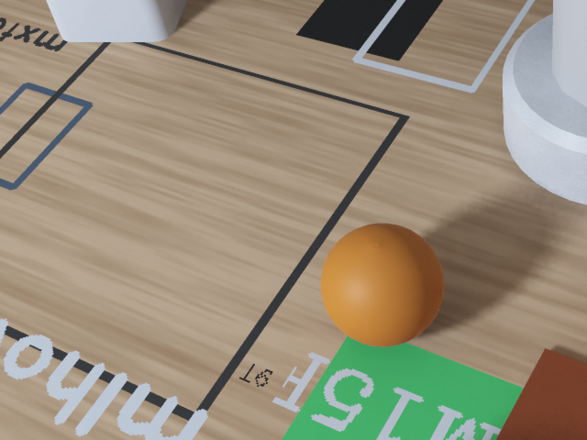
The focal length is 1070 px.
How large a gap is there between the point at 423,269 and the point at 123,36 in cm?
23.0

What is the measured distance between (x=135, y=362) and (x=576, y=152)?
0.18 m

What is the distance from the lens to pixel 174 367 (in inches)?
15.31

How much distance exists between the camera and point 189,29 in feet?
1.70

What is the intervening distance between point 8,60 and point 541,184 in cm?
27.0

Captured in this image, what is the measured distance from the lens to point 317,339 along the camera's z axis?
1.267ft

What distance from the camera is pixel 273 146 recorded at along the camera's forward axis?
45.5 centimetres

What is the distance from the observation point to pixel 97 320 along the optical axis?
1.342ft

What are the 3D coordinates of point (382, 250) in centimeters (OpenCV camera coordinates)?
(2.9, 1.0, 35.3)

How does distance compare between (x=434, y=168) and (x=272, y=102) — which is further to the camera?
(x=272, y=102)

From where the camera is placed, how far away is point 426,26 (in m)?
0.49

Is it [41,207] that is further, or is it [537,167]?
[41,207]

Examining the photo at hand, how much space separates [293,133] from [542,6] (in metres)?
0.13

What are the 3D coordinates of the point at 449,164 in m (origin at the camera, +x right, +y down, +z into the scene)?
(0.063, -0.022, 0.431)

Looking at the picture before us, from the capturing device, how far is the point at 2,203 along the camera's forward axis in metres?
0.46

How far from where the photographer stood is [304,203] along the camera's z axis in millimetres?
431

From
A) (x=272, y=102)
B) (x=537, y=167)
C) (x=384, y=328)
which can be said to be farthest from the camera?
(x=272, y=102)

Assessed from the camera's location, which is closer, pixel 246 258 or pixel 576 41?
pixel 576 41

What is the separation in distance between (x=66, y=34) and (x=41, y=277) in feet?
0.49

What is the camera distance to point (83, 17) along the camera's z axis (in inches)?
20.17

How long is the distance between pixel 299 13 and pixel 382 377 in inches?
8.26

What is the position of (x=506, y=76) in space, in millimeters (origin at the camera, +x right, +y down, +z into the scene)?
(82, -55, 412)

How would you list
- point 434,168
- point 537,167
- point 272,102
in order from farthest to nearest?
point 272,102 > point 434,168 > point 537,167
